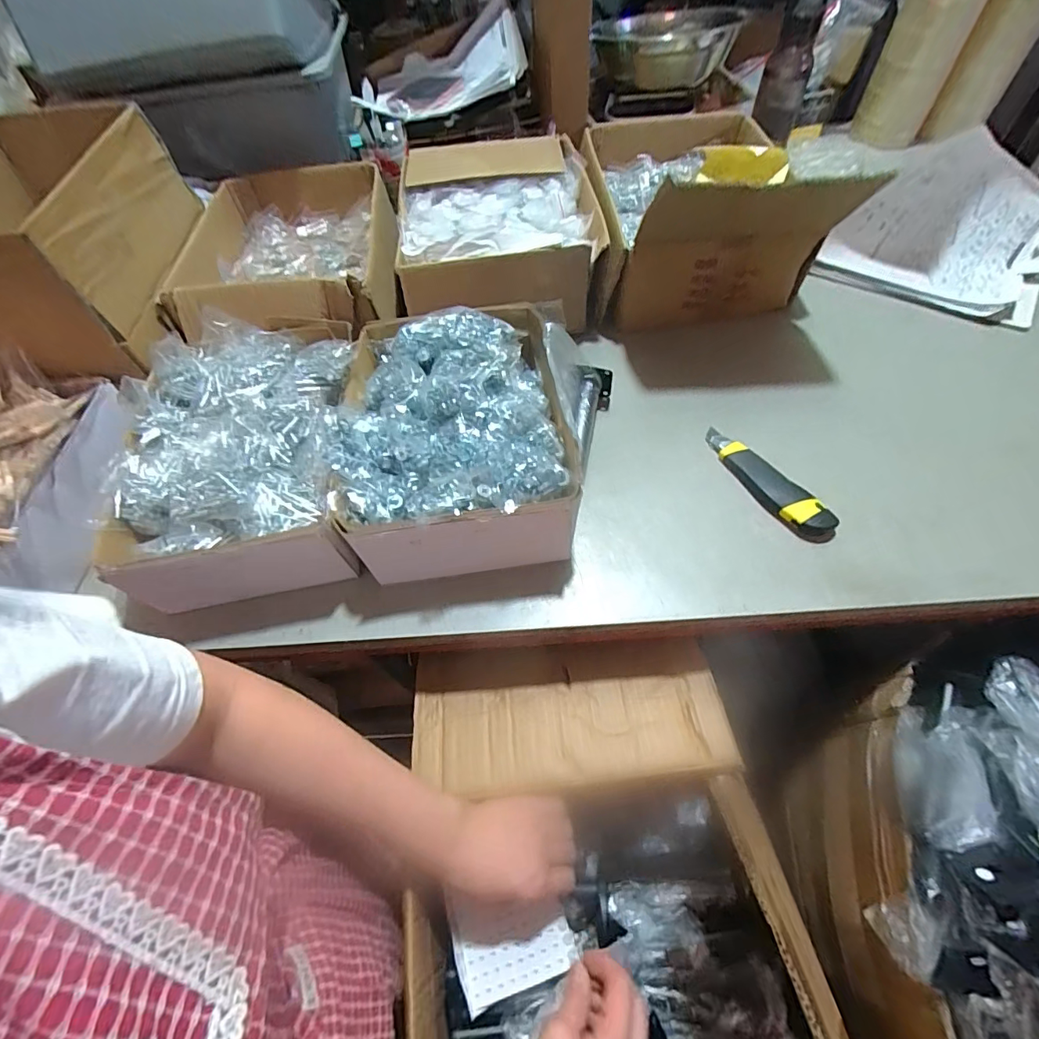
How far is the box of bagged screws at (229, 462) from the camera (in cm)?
53.0
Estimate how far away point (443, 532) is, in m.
0.466
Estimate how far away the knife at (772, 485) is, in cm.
54.1
